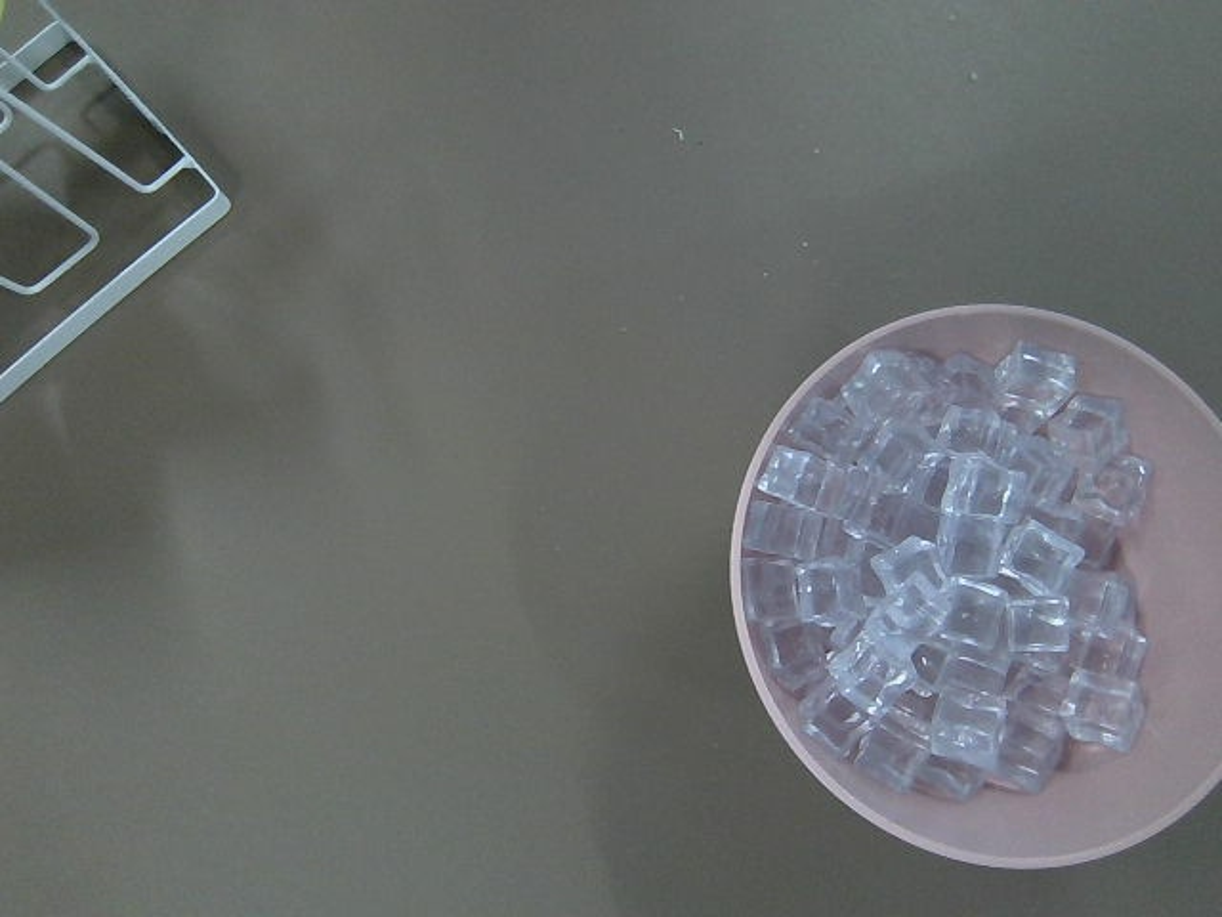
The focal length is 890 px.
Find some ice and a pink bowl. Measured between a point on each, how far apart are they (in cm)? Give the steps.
Ice: at (1037, 554), depth ≈ 35.4 cm
Pink bowl: at (1110, 801), depth ≈ 32.7 cm
Offset in the image plane ≈ 8.9 cm
Depth offset = 35.4 - 32.7 = 2.7 cm
Distance = √(offset in the image plane² + depth offset²) = √(8.9² + 2.7²) = 9.3 cm
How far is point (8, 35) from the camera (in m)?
0.453
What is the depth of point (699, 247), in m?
0.440
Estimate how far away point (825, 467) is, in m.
0.350
